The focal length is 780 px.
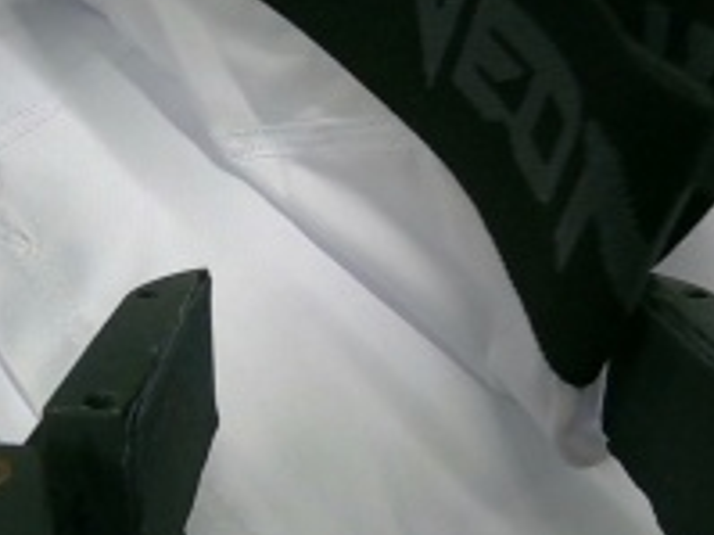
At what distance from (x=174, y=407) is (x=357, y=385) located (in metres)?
0.051

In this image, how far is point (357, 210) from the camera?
0.145m

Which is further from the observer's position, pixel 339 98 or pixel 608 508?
pixel 339 98

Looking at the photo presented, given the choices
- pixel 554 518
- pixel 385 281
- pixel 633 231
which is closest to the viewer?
pixel 633 231

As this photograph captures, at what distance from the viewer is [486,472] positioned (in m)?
0.119

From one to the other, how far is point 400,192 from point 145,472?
0.281ft

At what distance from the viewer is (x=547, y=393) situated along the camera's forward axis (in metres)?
0.112

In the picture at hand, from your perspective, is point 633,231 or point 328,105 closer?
point 633,231

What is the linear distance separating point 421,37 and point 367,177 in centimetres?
6.5

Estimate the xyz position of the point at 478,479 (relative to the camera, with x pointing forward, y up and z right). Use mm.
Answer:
(118, -32, 18)

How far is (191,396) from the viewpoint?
8.6 centimetres

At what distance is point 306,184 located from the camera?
14.8cm

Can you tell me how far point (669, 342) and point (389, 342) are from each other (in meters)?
0.059

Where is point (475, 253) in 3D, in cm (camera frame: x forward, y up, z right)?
(13.6, 0.2, 2.1)

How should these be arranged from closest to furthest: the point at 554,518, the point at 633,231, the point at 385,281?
the point at 633,231 < the point at 554,518 < the point at 385,281

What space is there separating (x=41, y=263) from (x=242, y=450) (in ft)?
0.172

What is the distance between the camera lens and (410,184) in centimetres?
14.4

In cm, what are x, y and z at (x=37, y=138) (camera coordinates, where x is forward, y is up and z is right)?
(15.9, 2.6, -6.5)

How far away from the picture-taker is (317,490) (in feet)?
0.386

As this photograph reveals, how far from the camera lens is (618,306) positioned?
78 mm

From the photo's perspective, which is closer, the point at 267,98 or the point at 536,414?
the point at 536,414

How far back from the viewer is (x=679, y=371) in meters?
0.077

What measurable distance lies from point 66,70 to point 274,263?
0.234 feet
